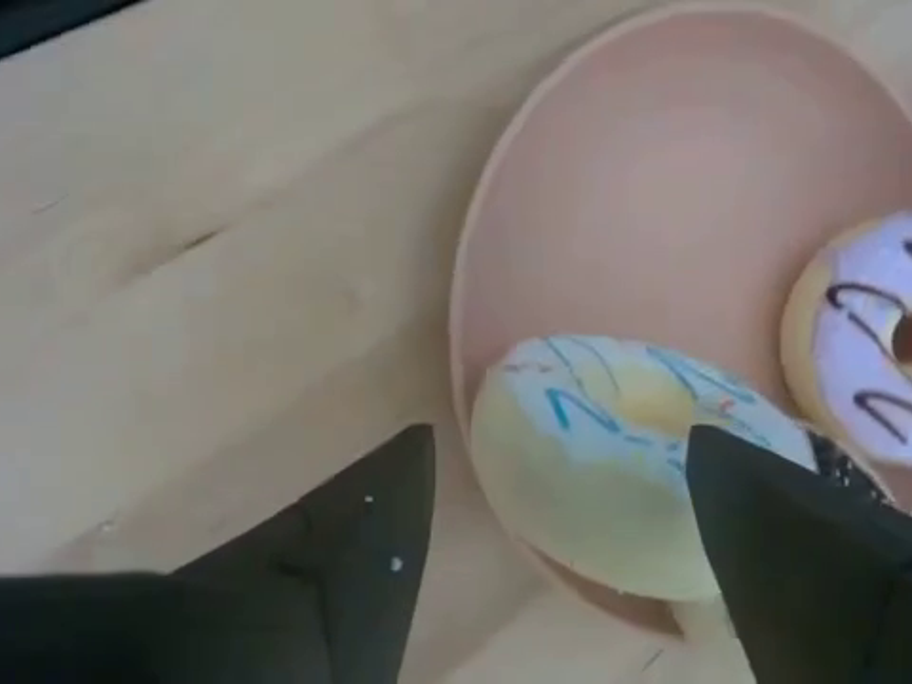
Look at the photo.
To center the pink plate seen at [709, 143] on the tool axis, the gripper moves 5.6 cm right and 4.7 cm up.
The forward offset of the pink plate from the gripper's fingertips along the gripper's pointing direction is 12.6 cm.
